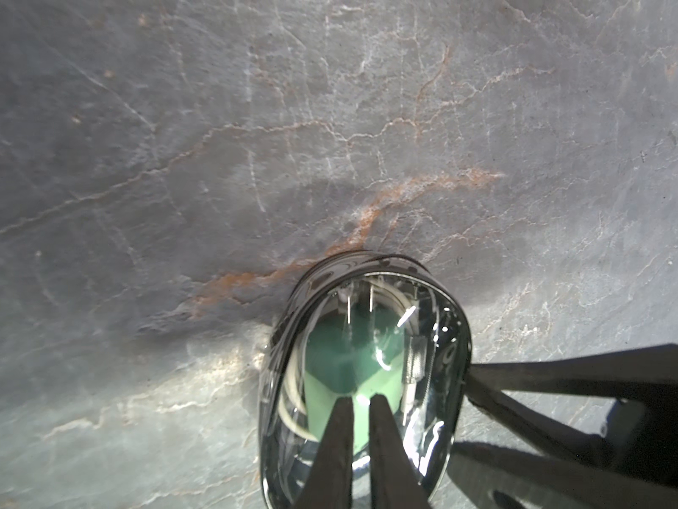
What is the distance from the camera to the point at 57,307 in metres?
0.096

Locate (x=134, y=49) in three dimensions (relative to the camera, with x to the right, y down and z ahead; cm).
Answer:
(-6.2, -5.9, 9.0)

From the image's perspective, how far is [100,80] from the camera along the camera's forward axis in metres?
0.089

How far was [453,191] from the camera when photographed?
15.3cm

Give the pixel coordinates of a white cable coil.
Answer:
[294,397]

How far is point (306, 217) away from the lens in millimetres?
122

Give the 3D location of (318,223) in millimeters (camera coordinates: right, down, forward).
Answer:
(-9, -13, 125)

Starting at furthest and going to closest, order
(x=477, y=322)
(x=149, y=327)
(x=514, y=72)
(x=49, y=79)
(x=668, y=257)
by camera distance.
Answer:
(x=668, y=257) → (x=477, y=322) → (x=514, y=72) → (x=149, y=327) → (x=49, y=79)

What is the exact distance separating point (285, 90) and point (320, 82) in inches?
0.59

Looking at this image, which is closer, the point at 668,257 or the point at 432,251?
the point at 432,251

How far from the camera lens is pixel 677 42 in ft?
0.730

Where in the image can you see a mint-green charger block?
(342, 374)

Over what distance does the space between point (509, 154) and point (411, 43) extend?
0.087 metres

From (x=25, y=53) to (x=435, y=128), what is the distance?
14.6 centimetres

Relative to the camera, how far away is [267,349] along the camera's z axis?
12.6 centimetres

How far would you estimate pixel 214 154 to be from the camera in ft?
0.342

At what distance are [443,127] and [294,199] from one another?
0.085 metres

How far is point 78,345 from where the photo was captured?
10.0cm

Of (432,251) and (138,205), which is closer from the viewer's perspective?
(138,205)
